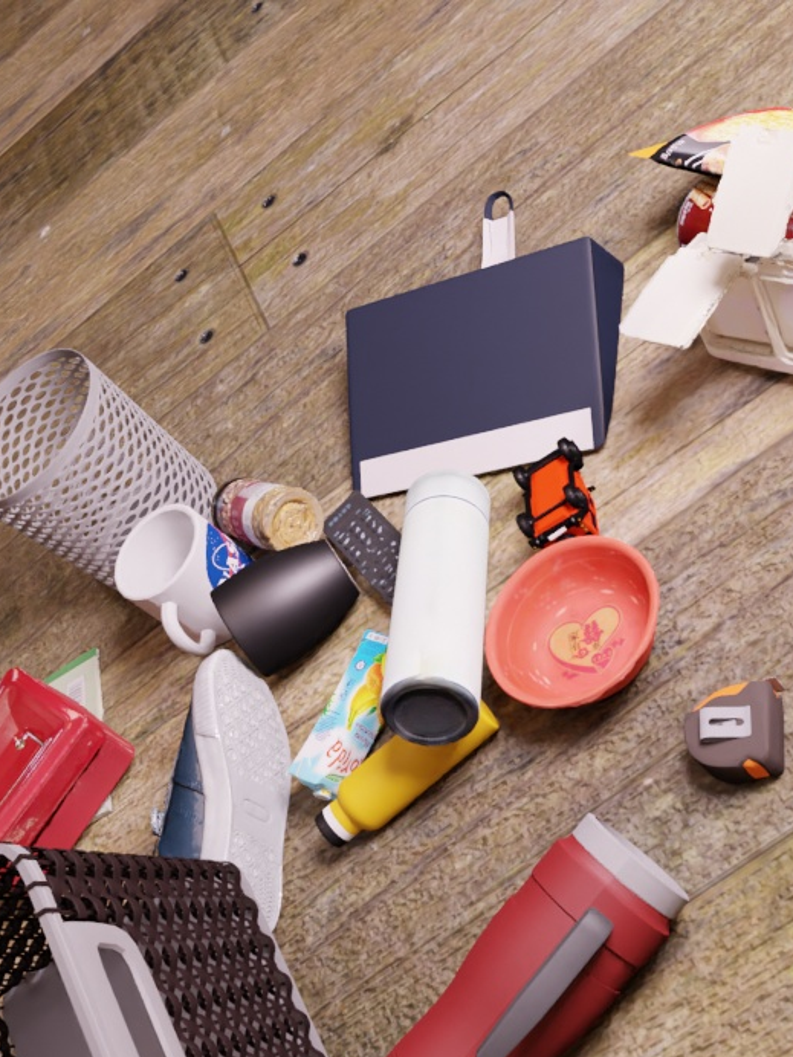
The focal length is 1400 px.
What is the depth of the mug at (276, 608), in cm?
112.7
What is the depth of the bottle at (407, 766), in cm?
98.7
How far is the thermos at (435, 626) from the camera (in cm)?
99.5
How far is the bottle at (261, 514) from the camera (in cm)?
118.3
